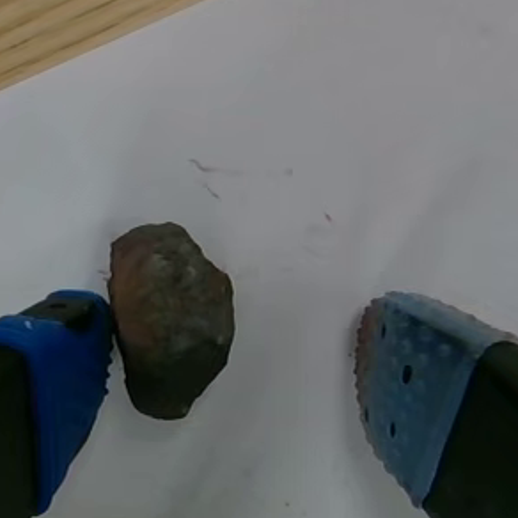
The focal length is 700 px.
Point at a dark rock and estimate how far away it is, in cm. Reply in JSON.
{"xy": [172, 300], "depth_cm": 10.3}
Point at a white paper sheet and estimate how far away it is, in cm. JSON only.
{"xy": [453, 114], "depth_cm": 10.8}
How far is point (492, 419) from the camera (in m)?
0.094
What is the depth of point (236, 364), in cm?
12.0
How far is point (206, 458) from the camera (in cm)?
12.4
